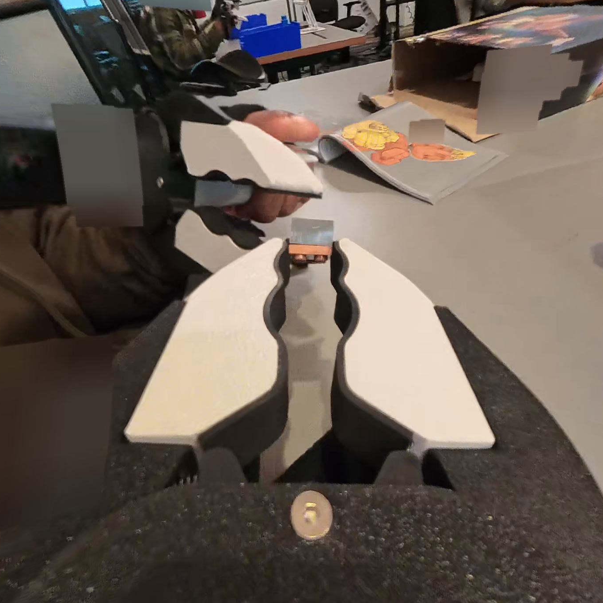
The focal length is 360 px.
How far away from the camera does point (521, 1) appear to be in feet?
6.20

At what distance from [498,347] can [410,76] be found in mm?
555

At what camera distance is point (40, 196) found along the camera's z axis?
7.24 inches

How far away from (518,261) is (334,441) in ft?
0.60

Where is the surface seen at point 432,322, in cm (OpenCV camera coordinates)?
(3.3, 0.4, 9.0)

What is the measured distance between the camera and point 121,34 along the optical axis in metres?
1.57

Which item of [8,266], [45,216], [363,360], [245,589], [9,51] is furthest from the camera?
[9,51]

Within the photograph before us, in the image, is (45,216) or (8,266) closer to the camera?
(8,266)

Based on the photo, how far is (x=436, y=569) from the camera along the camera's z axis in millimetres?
48

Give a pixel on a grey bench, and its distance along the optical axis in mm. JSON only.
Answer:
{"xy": [530, 255], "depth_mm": 250}

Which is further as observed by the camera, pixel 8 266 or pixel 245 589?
pixel 8 266

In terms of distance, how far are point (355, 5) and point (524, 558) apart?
5.75 meters

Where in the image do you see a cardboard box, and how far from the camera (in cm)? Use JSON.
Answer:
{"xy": [438, 72], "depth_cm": 56.9}

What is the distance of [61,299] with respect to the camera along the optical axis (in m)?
0.29

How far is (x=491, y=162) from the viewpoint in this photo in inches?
13.82

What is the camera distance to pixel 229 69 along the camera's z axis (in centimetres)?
51.3

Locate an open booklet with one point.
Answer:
(406, 155)

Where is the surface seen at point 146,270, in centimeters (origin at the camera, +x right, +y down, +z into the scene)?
(-12.4, -2.8, 29.0)

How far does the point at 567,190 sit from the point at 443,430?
0.34 metres

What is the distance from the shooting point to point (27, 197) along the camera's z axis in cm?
17.9
